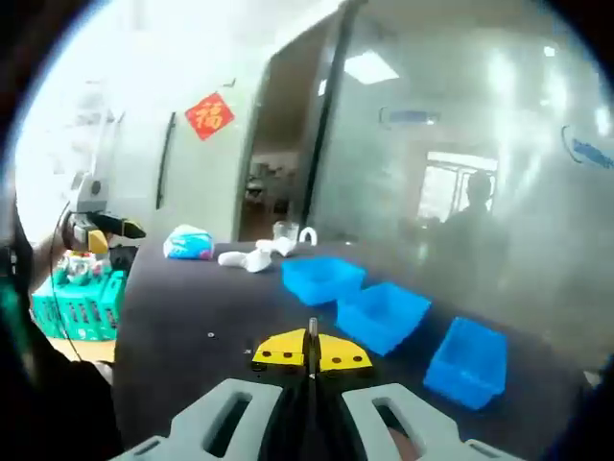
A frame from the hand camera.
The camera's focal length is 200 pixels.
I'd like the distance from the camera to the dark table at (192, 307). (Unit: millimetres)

approx. 288 mm

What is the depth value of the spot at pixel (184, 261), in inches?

approx. 17.5 in

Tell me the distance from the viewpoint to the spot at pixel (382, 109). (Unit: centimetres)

approx. 61.6 cm

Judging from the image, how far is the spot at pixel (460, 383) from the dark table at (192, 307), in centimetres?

approx. 42.3 cm

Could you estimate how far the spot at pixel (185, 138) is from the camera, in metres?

approx. 1.228 m

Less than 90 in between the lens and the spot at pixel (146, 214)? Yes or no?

yes

